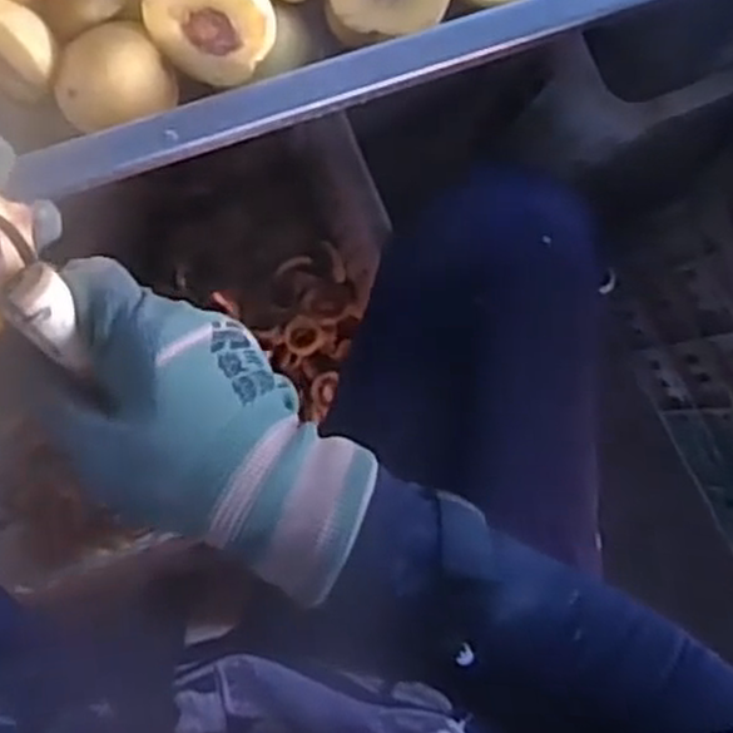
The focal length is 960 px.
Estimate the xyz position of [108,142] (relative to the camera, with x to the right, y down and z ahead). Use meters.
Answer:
(-0.123, -0.107, 0.442)

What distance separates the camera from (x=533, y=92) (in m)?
0.753

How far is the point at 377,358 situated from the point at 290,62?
163 millimetres

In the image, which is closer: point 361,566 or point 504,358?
point 361,566

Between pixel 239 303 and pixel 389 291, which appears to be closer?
pixel 389 291

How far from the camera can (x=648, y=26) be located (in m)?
0.655

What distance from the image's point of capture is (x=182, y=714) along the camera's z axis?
0.442 meters

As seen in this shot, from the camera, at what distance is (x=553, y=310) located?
49.5 cm

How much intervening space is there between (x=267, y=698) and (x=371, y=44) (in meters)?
0.318

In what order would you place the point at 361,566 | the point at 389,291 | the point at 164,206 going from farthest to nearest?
1. the point at 164,206
2. the point at 389,291
3. the point at 361,566

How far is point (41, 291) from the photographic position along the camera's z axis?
318mm

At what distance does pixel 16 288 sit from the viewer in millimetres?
320

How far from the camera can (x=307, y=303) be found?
2.494 feet

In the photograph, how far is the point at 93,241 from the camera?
2.386ft

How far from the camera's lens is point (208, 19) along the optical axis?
0.450m

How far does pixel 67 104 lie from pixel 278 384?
204 mm

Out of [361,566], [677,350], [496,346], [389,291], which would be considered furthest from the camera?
[677,350]

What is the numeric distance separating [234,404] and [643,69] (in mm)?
455

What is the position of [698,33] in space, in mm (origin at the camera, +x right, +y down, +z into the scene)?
(223, -226, 655)

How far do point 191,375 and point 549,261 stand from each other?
227mm

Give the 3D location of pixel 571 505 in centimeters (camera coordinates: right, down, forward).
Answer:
(10.3, 6.9, 50.4)

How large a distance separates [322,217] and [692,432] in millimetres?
406

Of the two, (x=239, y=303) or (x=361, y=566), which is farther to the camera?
(x=239, y=303)
